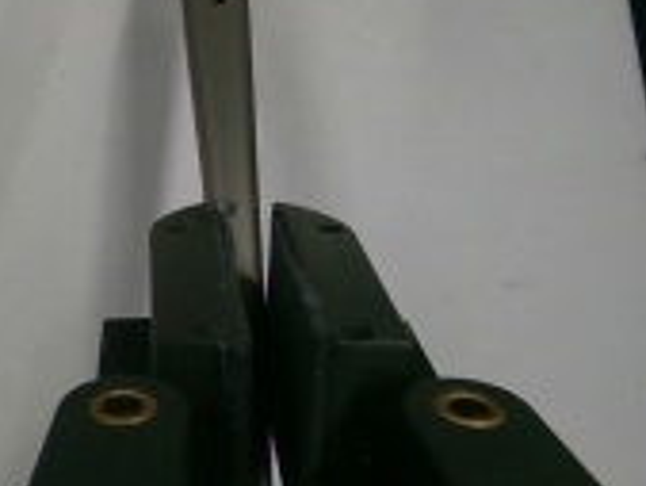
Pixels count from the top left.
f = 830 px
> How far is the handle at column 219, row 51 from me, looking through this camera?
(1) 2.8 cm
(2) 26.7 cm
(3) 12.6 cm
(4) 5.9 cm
3
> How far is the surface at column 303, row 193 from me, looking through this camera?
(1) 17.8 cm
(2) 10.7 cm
1
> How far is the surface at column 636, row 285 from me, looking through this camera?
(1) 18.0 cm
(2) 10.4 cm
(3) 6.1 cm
1
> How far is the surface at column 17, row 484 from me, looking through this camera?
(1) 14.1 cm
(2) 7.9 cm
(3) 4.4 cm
1
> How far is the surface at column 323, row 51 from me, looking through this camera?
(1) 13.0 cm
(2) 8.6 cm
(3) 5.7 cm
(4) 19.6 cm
4
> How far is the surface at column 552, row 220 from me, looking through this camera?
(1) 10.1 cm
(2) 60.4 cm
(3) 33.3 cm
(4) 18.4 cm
4
